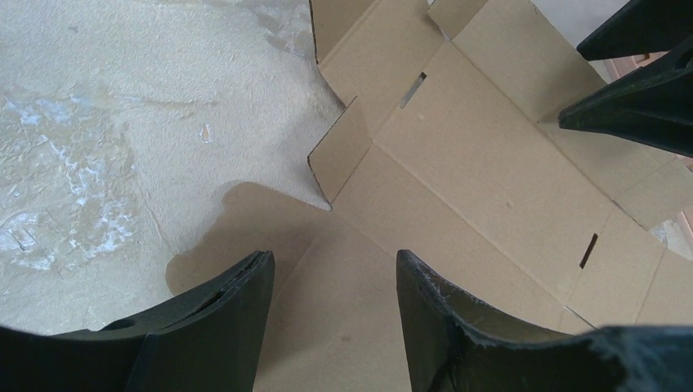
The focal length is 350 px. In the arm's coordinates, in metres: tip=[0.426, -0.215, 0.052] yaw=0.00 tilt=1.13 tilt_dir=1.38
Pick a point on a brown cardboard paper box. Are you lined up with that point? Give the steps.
Brown cardboard paper box: at (455, 177)
Where the gripper would land if lowered straight down: (309, 264)
Offset right in the picture ≈ 0.095 m
Offset up in the picture ≈ 0.058 m
Picture right, in the arm's axes = (cos(yaw), sin(yaw)) = (cos(0.00), sin(0.00)) = (1.000, 0.000)
Picture up, in the arm's axes = (-sin(yaw), cos(yaw)) = (0.000, 1.000)
Move = offset right · picture right + offset up · picture up = 0.095 · (1.000, 0.000) + 0.058 · (0.000, 1.000) = (0.095, 0.058) m
New position = tip + move = (0.426, -0.215) + (0.095, 0.058) = (0.521, -0.157) m
Distance to move = √(0.095² + 0.058²) = 0.111 m
Lined up (within 0.02 m)? 0.111 ≥ 0.02, so no
